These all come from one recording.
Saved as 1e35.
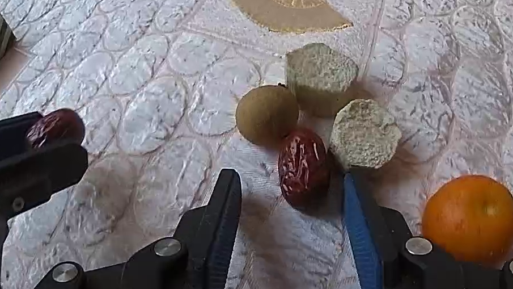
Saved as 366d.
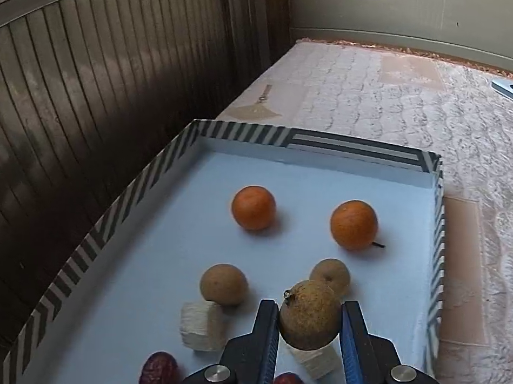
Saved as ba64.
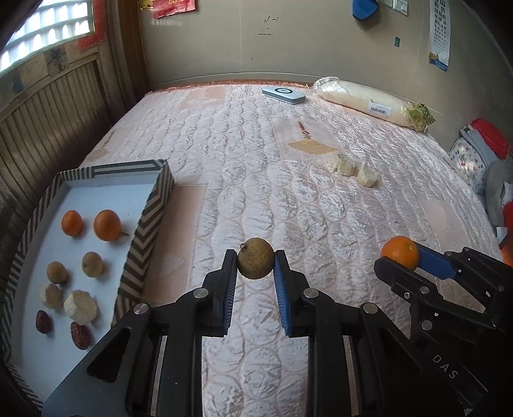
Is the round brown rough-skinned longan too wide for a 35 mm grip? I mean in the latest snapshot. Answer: no
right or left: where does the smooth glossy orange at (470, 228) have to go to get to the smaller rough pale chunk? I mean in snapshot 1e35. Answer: left
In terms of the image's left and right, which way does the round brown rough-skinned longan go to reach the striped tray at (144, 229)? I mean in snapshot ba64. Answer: left
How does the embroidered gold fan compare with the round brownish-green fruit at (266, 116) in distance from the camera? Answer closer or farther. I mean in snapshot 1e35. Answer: farther
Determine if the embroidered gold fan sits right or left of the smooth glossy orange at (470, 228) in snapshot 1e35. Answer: left
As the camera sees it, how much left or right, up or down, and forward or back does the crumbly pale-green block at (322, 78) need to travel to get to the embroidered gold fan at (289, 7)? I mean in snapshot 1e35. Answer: left 12 mm, then up 41 mm, then forward 52 mm
